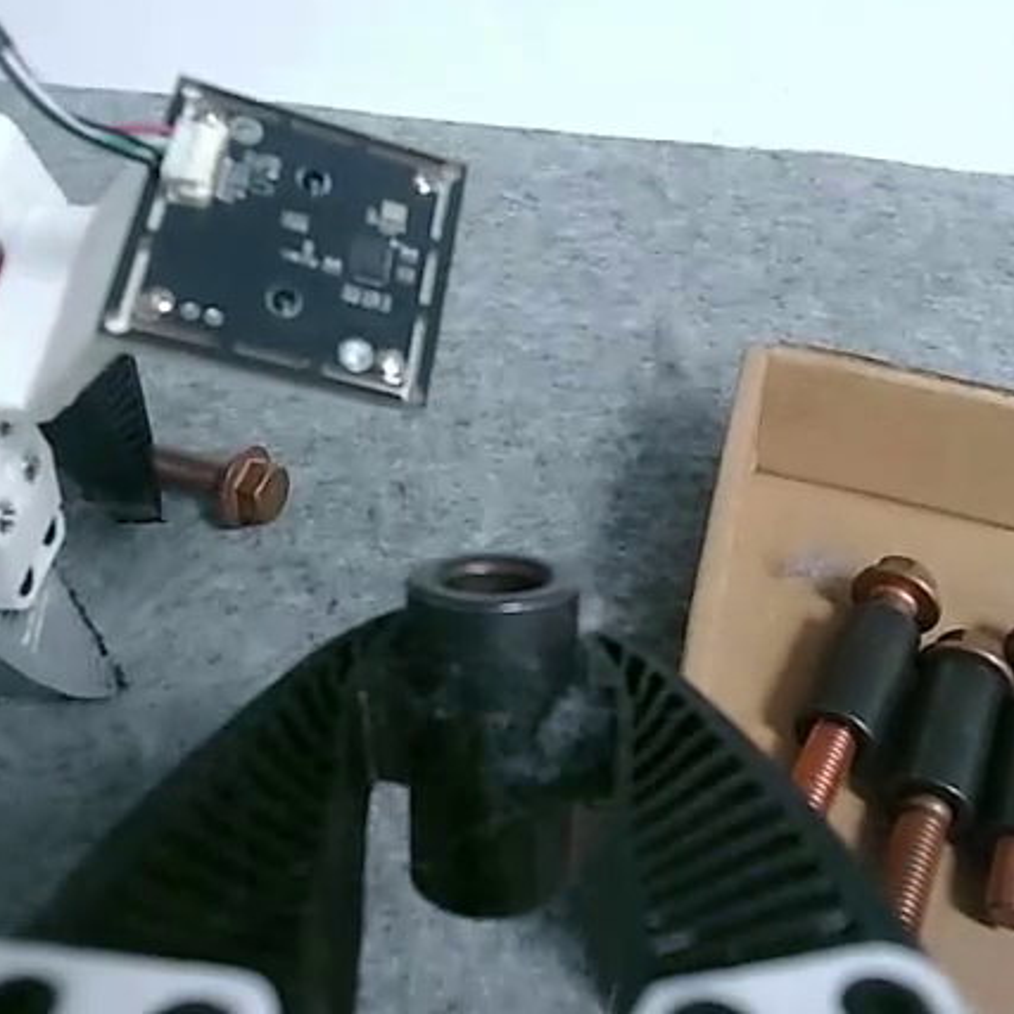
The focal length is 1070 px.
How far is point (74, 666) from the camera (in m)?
0.201
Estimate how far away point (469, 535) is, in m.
0.264
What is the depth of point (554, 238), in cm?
37.7
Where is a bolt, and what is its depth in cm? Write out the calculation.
Pixel: (245, 490)
Edges: (179, 489), (288, 486)
Size in pixels = √((288 - 179)² + (489 - 486)²) = 109 px
Actual size ≈ 2.6 cm
Depth = focal length × actual size / size in pixels = 1070 × 2.6 / 109 = 25.5 cm
